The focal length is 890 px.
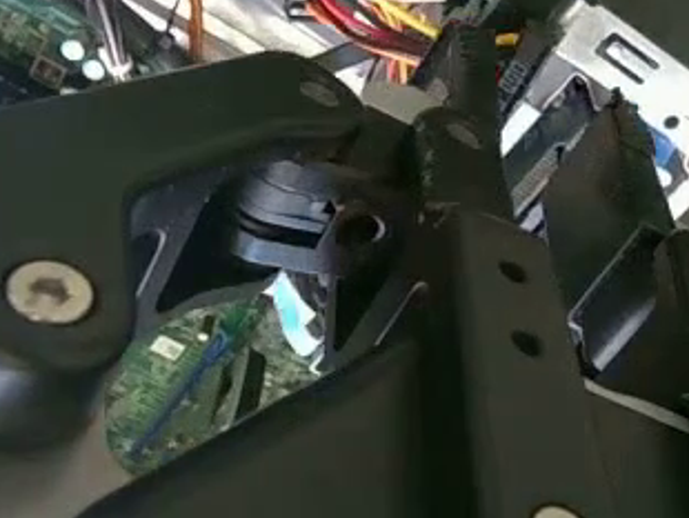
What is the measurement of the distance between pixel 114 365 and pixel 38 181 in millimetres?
20

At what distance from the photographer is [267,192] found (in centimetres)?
10.4

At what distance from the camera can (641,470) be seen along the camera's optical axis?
0.08 meters

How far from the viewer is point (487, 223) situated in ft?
0.31

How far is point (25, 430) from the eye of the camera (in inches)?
2.75

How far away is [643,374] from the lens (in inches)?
4.17

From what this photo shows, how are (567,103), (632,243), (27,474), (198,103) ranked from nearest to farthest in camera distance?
(27,474), (198,103), (632,243), (567,103)

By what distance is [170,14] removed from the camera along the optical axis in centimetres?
33.2

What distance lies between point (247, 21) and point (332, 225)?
25.0 cm

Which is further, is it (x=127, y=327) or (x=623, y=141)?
(x=623, y=141)

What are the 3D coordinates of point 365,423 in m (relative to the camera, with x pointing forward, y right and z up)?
(0.076, 0.002, -0.014)

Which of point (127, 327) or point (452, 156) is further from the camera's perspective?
point (452, 156)

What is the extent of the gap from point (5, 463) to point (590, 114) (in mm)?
140

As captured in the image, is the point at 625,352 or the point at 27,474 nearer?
the point at 27,474

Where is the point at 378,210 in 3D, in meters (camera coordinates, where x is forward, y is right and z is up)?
(0.108, 0.004, 0.006)

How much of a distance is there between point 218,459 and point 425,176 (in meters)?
0.05

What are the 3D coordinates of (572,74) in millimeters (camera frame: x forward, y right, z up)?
(180, 48, 39)

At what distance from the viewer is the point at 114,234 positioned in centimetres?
7.9

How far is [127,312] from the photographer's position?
73mm

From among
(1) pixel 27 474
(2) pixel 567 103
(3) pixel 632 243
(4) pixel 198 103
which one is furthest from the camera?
(2) pixel 567 103

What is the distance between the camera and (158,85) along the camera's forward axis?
0.10 meters

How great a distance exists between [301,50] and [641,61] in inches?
8.34
